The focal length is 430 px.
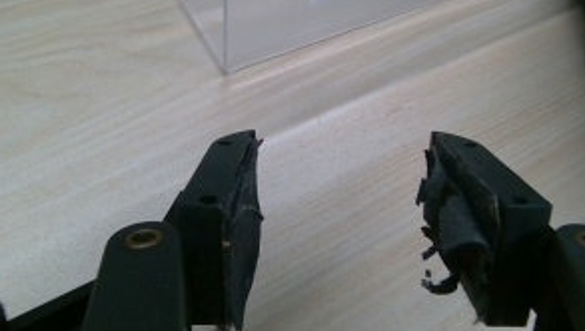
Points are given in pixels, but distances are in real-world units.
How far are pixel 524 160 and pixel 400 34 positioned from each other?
0.079 meters

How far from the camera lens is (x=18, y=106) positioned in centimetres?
15.7

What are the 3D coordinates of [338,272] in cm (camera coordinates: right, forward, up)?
(1.5, 14.4, -3.5)

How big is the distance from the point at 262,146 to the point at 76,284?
74 millimetres

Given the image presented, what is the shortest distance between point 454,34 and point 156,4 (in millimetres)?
140

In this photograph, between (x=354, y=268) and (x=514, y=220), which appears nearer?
(x=514, y=220)

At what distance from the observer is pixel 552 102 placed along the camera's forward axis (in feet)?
0.635

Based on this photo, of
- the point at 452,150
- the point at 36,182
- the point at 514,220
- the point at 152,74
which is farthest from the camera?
the point at 152,74

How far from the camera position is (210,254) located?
7.5 cm

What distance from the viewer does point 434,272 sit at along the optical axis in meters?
0.148

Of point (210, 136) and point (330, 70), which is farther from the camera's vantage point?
point (330, 70)

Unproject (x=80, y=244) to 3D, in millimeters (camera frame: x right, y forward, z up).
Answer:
(-66, 137, -24)

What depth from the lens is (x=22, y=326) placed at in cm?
6.3

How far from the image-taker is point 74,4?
0.601 ft

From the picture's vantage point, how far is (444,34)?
20.5cm

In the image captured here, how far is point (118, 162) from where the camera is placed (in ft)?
0.498

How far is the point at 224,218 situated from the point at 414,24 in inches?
6.62

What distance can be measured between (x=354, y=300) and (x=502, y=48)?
14.7 centimetres

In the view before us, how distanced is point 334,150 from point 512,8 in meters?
0.139

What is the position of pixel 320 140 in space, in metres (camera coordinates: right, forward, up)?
(0.011, 0.167, 0.010)

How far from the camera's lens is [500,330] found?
0.464 feet

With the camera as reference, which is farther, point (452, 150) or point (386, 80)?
point (386, 80)

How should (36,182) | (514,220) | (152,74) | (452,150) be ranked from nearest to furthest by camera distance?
(514,220)
(452,150)
(36,182)
(152,74)
